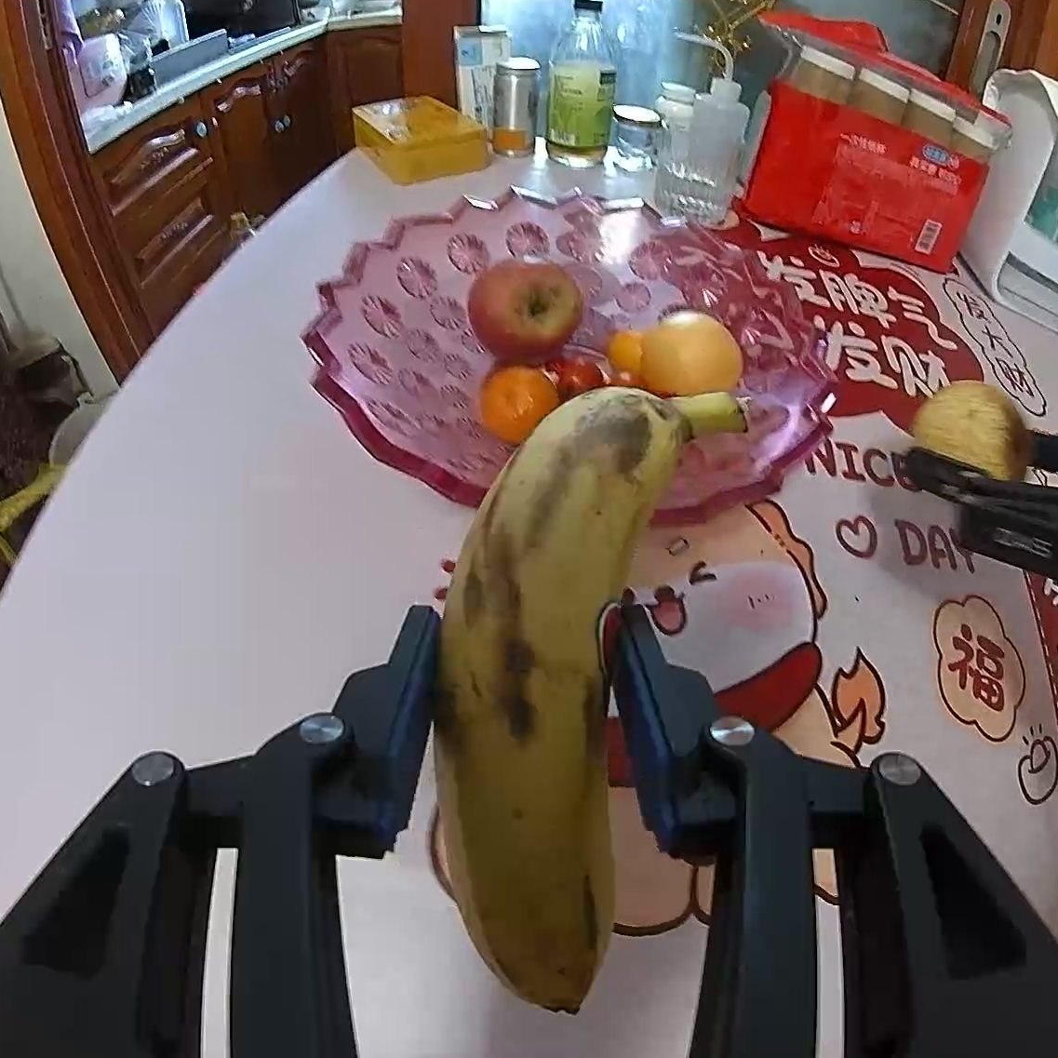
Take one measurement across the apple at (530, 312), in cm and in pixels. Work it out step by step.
True size ≈ 6.5 cm
Opposite edges: (467, 312), (583, 312)
Size in pixels = 583 − 467 = 116 px
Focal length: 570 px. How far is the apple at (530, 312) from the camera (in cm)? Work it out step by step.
Distance from the camera = focal length × true size / size in pixels = 570 × 6.5 / 116 = 31.9 cm
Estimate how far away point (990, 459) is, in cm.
18.9
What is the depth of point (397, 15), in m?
1.47
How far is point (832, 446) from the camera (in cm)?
32.1
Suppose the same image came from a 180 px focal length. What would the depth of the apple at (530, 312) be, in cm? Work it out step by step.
Distance from the camera = focal length × true size / size in pixels = 180 × 6.5 / 116 = 10.1 cm
